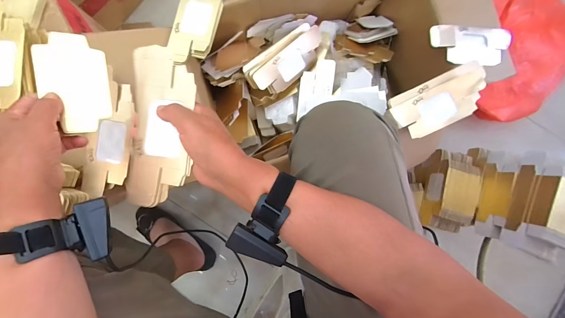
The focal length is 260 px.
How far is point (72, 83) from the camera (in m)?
0.351
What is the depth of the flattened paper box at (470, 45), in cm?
54.8
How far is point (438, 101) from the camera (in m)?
0.503
